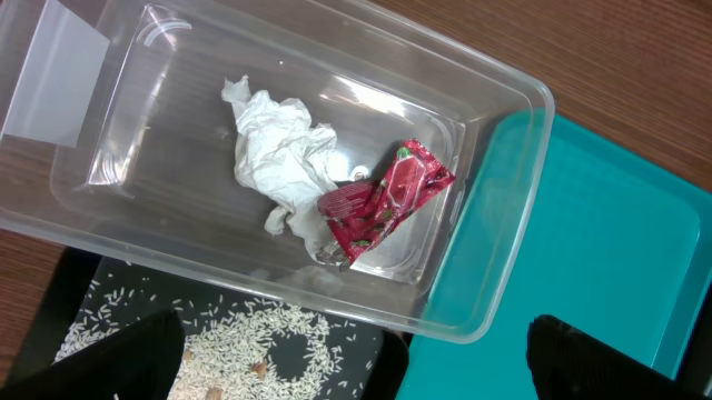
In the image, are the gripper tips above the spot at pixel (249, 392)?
yes
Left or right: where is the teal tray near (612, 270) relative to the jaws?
right
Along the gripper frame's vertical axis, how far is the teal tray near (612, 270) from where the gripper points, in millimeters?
164 down
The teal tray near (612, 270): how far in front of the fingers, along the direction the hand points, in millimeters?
243
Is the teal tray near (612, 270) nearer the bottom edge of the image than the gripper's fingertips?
no
